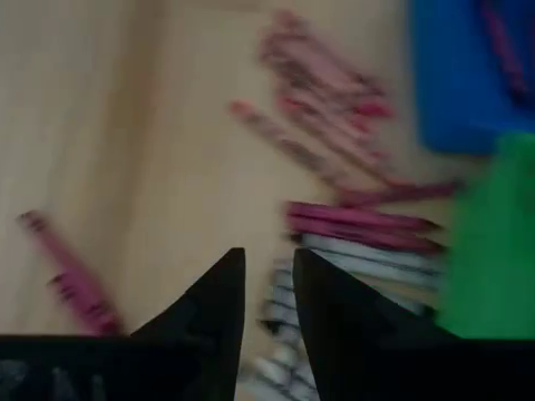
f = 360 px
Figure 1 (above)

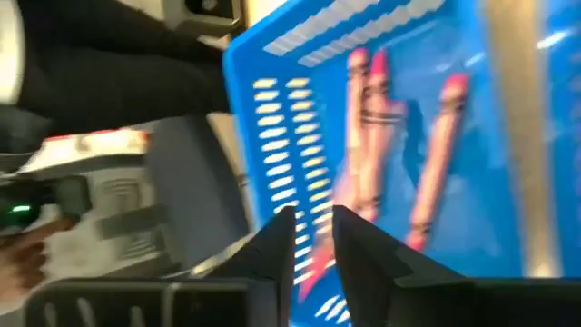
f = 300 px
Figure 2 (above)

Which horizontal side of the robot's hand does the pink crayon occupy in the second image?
right
